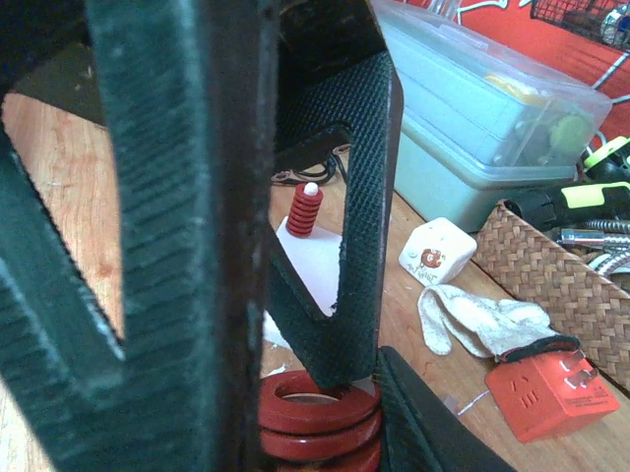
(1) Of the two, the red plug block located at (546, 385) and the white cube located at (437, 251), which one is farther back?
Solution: the white cube
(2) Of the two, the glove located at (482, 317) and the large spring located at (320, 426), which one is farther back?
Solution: the glove
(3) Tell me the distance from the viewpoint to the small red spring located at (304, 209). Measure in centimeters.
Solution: That's 39.5 centimeters.
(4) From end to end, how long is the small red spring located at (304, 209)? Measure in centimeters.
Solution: It measures roughly 6.1 centimeters.
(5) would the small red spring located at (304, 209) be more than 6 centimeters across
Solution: No
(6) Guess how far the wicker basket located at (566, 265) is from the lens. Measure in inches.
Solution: 15.8 inches from the camera.
